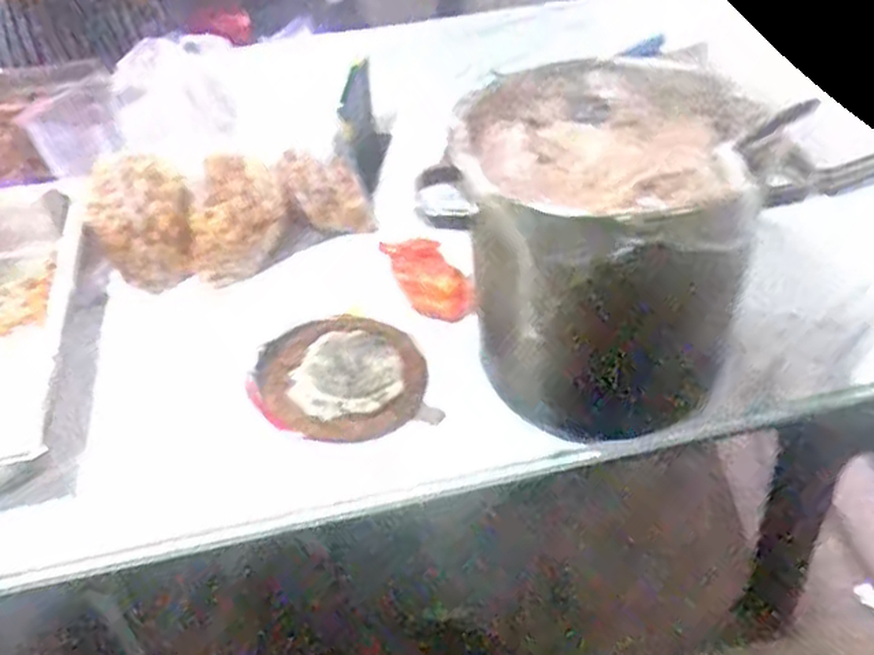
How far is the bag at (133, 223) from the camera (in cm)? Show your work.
Opposite edges: (144, 153), (144, 289)
True size: about 17.8 cm
Size in the image = 289 - 153 = 136 px
Focal length: about 830 px
Distance from the camera = focal length * true size / size in the image = 830 * 17.8 / 136 = 108.6 cm
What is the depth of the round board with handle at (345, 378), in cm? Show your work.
Opposite edges: (247, 382), (428, 380)
True size: about 20.8 cm
Size in the image = sqrt((428 - 247)^2 + (382 - 380)^2) = 181 px
Distance from the camera = focal length * true size / size in the image = 830 * 20.8 / 181 = 95.4 cm
